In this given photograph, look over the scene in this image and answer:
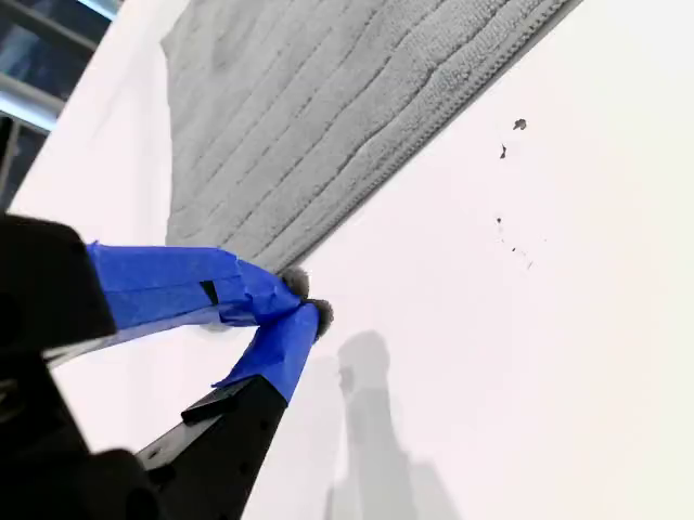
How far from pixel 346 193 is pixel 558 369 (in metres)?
0.096

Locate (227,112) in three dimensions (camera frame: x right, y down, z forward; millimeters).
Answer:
(-67, -79, 265)

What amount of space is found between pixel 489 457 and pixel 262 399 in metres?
0.057

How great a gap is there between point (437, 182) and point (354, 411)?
2.95 inches

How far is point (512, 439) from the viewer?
11.6 cm

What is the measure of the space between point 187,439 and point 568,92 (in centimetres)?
12.0

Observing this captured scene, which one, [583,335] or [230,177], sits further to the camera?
[230,177]

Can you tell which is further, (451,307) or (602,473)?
(451,307)

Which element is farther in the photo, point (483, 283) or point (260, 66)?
point (260, 66)

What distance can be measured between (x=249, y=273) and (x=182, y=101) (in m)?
0.242

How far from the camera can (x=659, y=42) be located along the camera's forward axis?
11.3 centimetres

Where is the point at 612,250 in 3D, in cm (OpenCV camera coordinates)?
(5.8, -0.2, 11.0)

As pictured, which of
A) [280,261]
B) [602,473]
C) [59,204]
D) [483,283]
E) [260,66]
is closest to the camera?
[602,473]

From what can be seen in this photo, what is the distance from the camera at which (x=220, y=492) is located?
0.276 ft

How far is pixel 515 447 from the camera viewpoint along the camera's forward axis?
0.114 metres

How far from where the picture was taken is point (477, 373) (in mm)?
126

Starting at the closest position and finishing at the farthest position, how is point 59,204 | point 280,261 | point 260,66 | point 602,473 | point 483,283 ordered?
point 602,473
point 483,283
point 280,261
point 260,66
point 59,204

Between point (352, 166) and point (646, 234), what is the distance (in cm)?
10.1

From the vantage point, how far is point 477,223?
0.137 meters

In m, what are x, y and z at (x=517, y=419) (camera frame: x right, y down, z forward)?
(0.039, 0.038, 0.116)

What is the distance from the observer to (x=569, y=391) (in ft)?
0.359

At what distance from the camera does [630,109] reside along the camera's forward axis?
0.115 m

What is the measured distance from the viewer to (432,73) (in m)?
0.163
